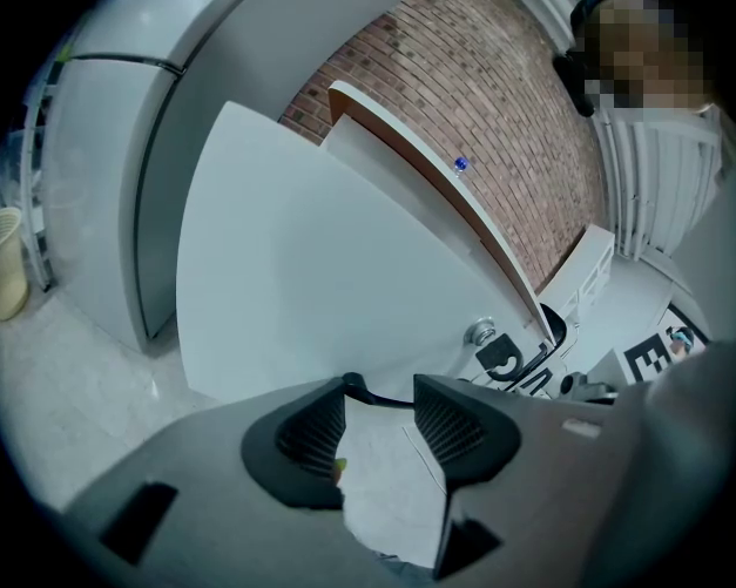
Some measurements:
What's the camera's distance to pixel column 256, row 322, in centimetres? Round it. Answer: 13 cm
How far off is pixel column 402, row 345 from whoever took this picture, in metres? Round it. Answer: 0.16 m
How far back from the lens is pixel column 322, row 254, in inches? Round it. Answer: 5 in
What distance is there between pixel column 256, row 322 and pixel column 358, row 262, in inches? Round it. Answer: 4 in
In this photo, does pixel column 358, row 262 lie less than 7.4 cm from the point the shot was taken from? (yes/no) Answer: no
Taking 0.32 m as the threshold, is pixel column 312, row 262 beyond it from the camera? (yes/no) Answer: no
